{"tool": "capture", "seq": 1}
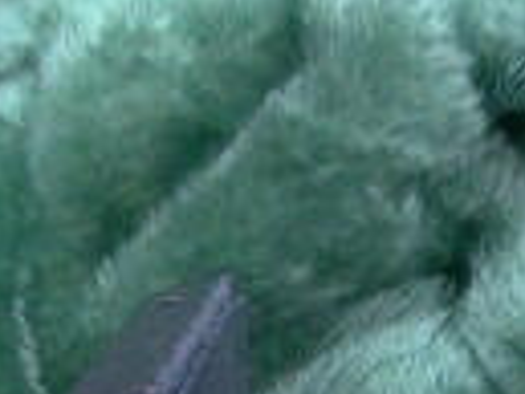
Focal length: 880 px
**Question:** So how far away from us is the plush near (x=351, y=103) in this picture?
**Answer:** 4.5 inches.

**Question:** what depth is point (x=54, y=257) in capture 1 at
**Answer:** 5.4 inches.

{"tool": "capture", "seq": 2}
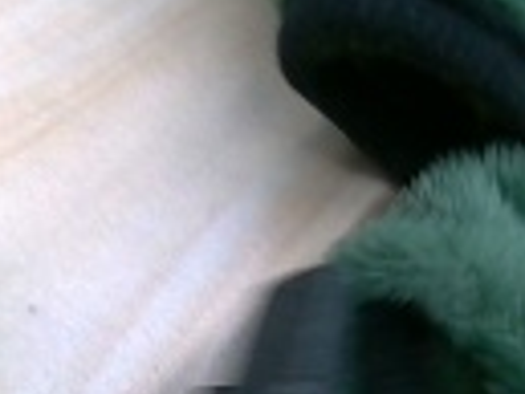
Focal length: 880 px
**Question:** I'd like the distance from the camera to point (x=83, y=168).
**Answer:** 5.2 inches.

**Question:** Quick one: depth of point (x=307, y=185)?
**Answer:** 5.2 inches.

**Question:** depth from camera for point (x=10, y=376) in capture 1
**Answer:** 5.3 inches.

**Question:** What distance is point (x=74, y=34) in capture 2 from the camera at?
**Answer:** 5.8 inches.

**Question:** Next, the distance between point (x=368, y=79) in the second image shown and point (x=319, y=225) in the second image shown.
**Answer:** 1.2 inches.

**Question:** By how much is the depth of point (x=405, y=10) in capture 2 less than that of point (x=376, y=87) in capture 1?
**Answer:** 0.8 inches.

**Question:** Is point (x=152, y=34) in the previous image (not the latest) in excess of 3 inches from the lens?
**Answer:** Yes.

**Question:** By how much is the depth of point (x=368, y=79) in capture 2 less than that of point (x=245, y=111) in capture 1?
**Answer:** 0.8 inches.

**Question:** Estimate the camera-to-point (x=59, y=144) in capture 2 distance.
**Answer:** 5.3 inches.

